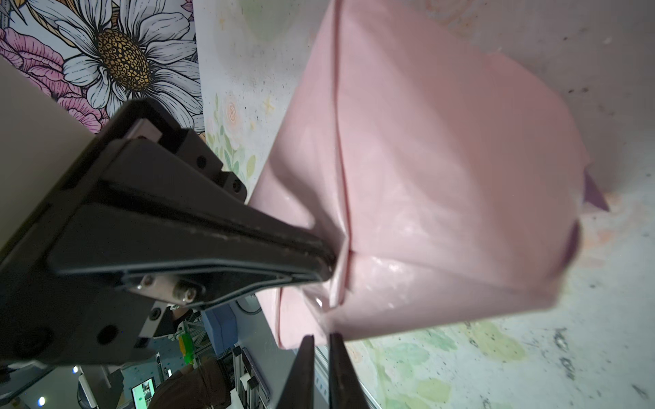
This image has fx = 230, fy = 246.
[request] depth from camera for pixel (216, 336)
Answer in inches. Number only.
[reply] 28.9
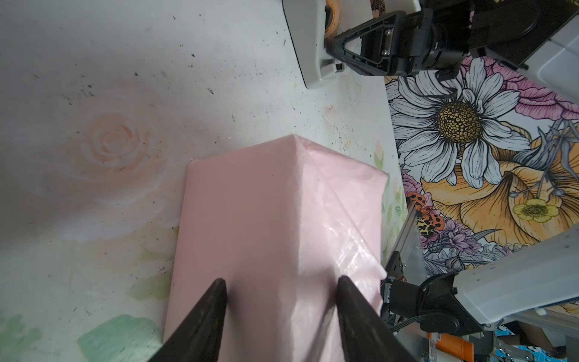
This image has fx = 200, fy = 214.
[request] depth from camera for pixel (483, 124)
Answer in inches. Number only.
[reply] 19.0
